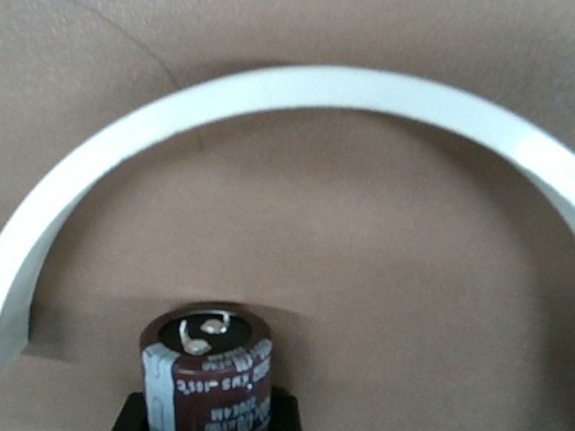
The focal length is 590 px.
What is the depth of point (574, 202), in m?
0.110
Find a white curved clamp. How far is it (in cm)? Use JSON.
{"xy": [370, 91], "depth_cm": 10.8}
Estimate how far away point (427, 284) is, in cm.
14.4
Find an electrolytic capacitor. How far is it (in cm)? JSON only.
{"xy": [207, 415], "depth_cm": 12.8}
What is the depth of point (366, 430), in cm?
15.9
